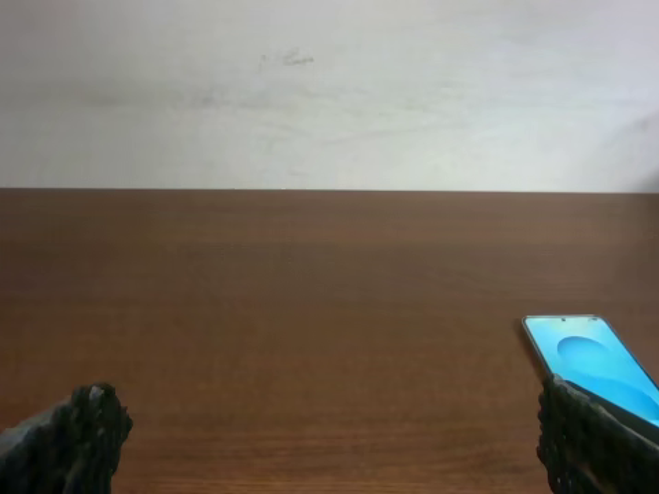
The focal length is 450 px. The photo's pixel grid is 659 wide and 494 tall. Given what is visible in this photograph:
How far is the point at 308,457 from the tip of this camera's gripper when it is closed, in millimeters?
199

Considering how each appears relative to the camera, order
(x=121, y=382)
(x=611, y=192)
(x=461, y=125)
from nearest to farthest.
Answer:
(x=121, y=382) < (x=461, y=125) < (x=611, y=192)

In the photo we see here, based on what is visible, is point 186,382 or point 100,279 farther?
point 100,279

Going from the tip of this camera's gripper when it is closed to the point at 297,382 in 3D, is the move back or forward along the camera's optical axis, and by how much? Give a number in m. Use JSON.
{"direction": "forward", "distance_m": 0.227}

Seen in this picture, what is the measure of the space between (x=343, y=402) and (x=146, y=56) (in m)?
0.47

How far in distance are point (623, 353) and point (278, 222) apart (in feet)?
1.21

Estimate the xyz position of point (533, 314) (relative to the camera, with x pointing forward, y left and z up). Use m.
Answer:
(0.388, -0.179, -0.060)

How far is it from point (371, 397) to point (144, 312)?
212 millimetres

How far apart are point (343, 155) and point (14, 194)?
17.66 inches

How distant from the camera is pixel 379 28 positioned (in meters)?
0.52

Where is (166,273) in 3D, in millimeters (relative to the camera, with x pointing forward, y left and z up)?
(442, 160, -26)

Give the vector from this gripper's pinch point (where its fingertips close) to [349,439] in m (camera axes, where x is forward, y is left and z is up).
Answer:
(0.185, -0.012, -0.088)

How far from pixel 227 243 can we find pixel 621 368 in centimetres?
38.1

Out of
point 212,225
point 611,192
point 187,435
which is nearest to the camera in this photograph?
point 187,435

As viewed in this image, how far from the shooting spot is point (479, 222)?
0.54 metres

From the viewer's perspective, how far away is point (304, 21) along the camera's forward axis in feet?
1.69

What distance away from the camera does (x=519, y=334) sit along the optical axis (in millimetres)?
366

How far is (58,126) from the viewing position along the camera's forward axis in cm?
57.8

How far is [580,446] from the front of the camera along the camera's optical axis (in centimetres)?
8.1

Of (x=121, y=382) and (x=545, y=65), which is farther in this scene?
(x=545, y=65)

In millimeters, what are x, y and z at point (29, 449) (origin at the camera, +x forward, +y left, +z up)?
(68, 46, -31)

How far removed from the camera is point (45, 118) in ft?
1.88

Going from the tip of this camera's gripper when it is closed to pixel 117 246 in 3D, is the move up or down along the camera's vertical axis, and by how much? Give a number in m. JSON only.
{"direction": "up", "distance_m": 0.035}

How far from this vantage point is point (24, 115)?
1.877 ft

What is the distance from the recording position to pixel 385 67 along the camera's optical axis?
1.764ft

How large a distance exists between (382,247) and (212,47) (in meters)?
0.31

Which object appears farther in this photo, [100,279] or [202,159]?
[202,159]
